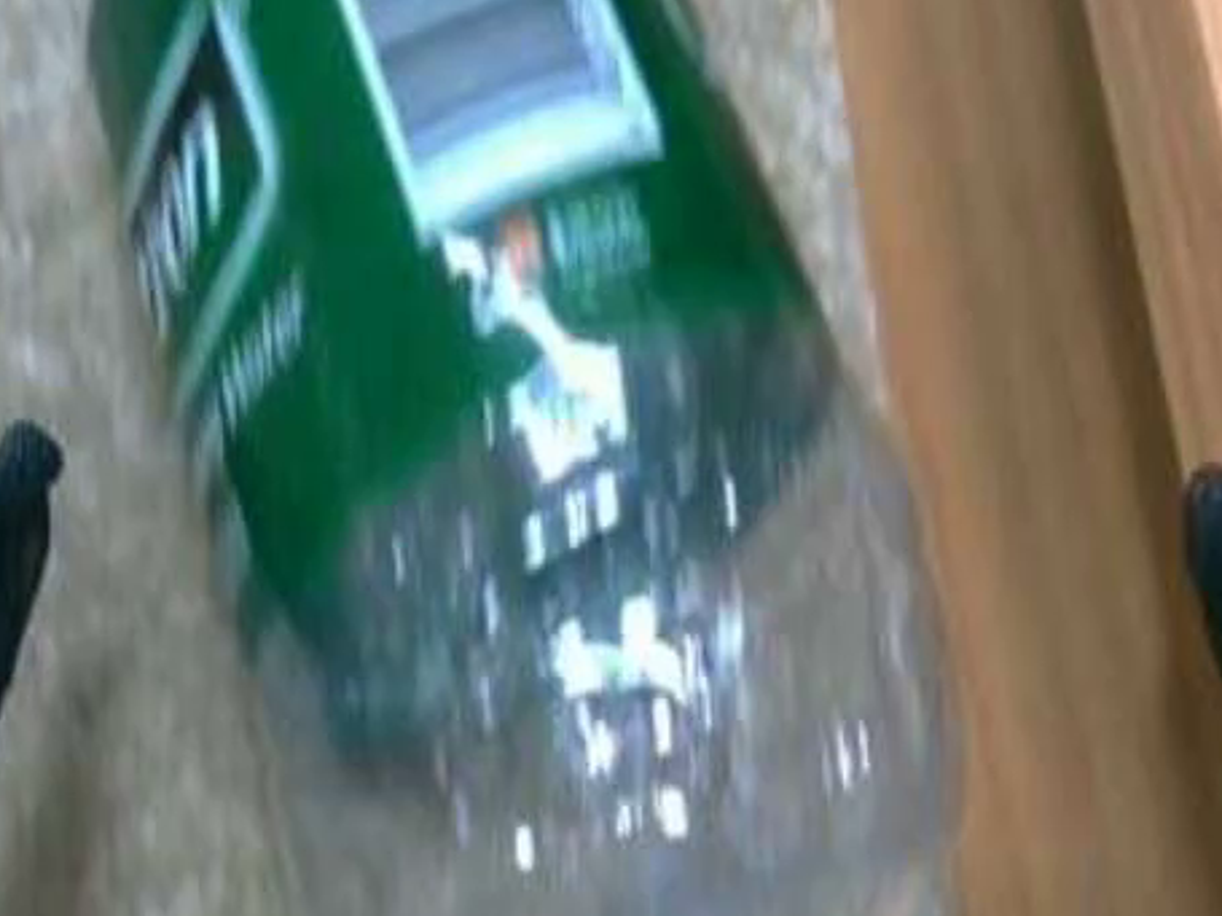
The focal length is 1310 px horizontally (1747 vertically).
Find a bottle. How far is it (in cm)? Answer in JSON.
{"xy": [562, 517], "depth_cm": 9.9}
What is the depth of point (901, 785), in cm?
10.9
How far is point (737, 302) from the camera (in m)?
0.105
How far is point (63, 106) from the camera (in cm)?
16.0
